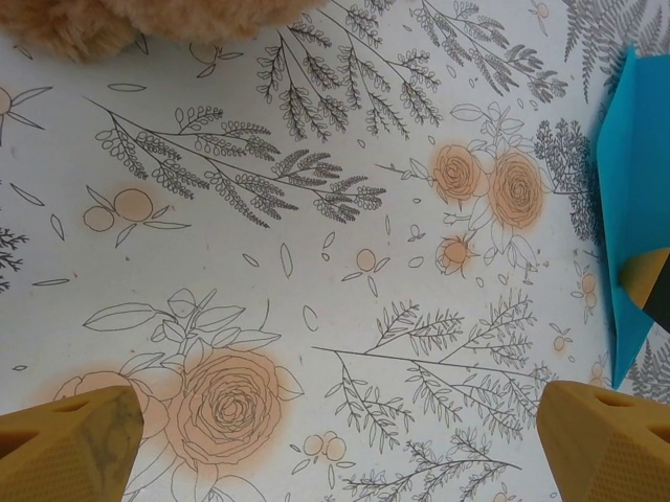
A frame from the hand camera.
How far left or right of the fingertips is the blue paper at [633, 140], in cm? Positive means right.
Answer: +19
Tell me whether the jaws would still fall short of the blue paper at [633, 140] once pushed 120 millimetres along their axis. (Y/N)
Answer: Y
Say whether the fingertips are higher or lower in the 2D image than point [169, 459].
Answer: higher
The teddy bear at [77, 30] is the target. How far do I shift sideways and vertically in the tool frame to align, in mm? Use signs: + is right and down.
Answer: -73, -78
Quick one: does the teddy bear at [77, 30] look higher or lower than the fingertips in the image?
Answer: higher
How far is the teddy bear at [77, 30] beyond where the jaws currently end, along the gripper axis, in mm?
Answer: 59
